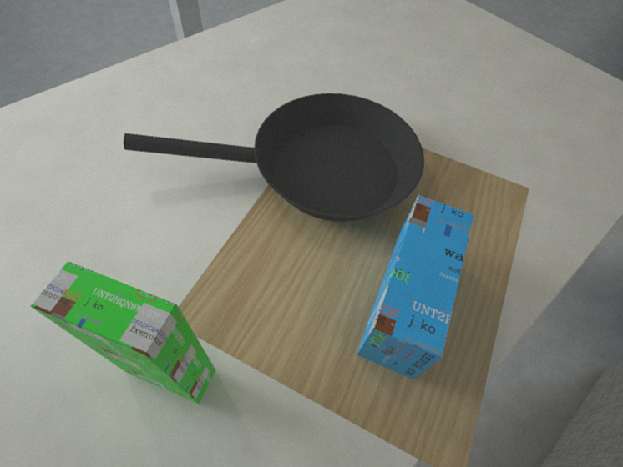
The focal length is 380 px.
If I drew a straight line from the box at [129, 329] to the pan at [321, 155], how long would it be, in inches?
16.1 inches
Depth of the pan at [321, 155] from the viewer, in inches?
23.1 inches
Compute the depth of the box at [129, 329] in camera coordinates. [inches]
9.7 inches
